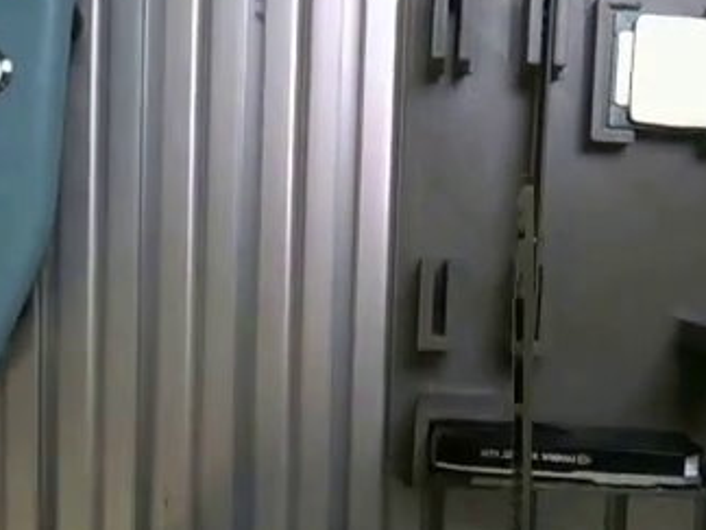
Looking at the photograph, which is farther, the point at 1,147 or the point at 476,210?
the point at 476,210

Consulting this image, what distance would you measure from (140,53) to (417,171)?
121 millimetres

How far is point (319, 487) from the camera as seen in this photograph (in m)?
0.356

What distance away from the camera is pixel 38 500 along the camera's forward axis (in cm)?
36.1

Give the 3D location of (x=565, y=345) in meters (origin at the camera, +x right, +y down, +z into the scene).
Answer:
(0.087, 0.033, 0.345)

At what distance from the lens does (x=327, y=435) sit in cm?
35.6

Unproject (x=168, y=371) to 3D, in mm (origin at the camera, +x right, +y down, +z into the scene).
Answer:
(-75, 44, 360)

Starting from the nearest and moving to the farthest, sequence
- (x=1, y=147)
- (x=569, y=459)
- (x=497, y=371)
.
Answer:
(x=569, y=459), (x=1, y=147), (x=497, y=371)

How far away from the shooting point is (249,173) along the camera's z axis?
1.188 ft

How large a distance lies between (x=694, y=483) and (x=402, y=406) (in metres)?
0.124

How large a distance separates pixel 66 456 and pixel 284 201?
0.453 ft

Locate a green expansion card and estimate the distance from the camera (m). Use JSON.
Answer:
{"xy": [665, 459], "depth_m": 0.272}

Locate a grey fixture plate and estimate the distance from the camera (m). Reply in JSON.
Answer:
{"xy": [622, 295], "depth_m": 0.344}

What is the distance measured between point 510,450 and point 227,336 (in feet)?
0.444

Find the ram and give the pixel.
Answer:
[528, 295]

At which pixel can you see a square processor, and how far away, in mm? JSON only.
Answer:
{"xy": [683, 75], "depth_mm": 330}

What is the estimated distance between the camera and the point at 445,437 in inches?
11.21

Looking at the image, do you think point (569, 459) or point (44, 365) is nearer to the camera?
point (569, 459)

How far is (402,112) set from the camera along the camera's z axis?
13.96 inches

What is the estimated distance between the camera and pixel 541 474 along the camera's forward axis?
0.900ft

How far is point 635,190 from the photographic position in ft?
1.129
